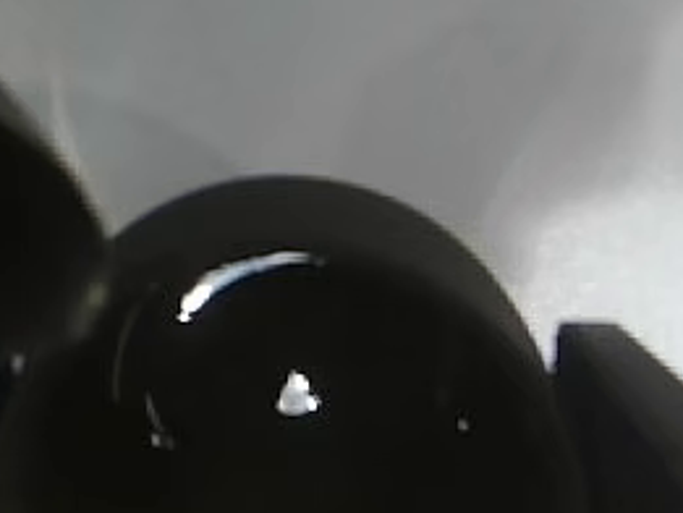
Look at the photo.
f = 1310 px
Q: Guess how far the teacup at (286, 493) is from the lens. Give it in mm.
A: 140 mm
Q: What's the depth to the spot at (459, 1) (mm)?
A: 147 mm
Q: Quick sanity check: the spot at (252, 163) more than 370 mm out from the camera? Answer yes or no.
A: no
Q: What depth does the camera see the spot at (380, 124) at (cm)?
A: 15.1 cm
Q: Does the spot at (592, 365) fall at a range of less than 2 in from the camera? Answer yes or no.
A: no
